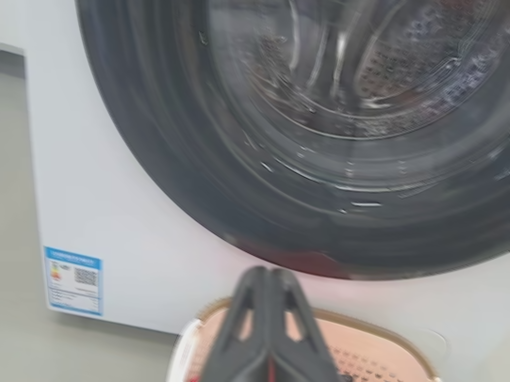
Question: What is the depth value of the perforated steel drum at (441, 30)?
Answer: Approximately 38.1 cm.

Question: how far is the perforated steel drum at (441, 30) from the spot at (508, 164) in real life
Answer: About 12.7 cm apart.

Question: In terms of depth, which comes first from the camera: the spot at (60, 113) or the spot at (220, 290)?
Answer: The spot at (60, 113) is closer to the camera.

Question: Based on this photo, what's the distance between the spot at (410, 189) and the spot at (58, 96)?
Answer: 32.4 cm

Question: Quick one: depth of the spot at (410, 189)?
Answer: 42.3 cm, roughly.

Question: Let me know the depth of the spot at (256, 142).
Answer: That's 41.8 cm.

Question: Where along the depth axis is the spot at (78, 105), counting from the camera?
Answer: I'd say 40.0 cm.

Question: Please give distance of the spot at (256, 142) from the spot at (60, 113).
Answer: Estimated: 17.4 cm.

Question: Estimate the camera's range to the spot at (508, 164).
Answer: The spot at (508, 164) sits about 38.3 cm away.

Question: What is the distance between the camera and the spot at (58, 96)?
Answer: 39.7 cm, roughly.

